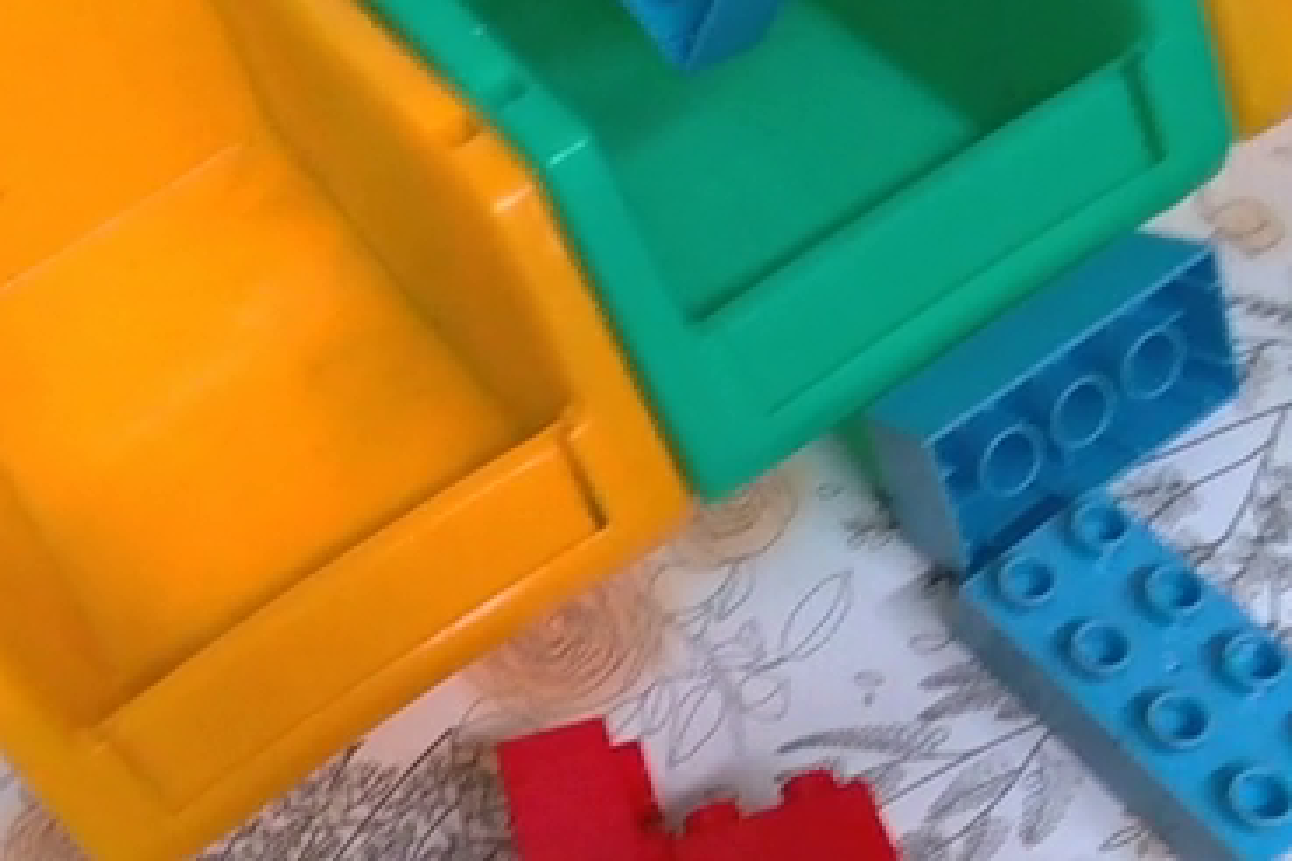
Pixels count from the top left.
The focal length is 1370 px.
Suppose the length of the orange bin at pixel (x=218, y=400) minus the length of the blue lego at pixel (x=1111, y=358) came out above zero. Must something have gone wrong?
no
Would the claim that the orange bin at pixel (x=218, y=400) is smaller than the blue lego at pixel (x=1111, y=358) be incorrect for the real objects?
yes
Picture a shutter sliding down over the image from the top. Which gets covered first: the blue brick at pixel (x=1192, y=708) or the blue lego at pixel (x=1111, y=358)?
the blue lego
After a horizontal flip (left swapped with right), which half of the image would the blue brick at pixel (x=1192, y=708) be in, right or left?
left
